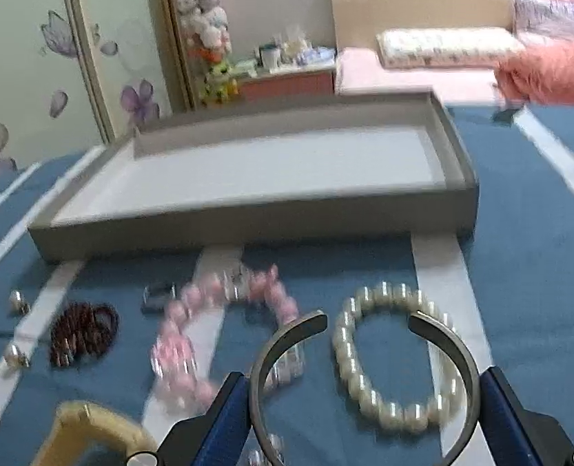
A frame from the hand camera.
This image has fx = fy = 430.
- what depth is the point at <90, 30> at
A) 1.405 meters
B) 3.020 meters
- A
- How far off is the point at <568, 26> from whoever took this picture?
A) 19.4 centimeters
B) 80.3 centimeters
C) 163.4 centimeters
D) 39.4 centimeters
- C
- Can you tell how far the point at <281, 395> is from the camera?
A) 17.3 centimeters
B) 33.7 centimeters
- A
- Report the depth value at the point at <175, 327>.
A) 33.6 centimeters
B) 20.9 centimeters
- B
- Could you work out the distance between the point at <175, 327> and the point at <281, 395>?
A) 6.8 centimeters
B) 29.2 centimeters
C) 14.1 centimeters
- A
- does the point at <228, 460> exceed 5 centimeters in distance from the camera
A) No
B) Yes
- B
